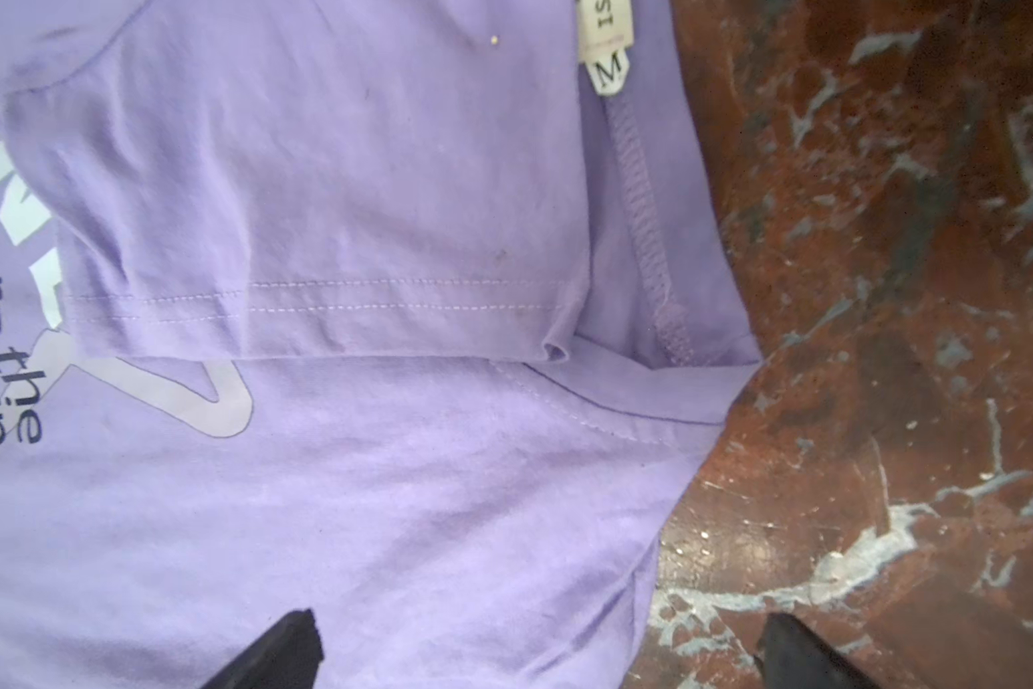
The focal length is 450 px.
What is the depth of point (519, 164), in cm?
12.6
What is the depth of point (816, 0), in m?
0.110
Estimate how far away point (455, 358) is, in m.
0.140
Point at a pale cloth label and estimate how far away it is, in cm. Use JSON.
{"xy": [606, 34], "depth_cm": 11.6}
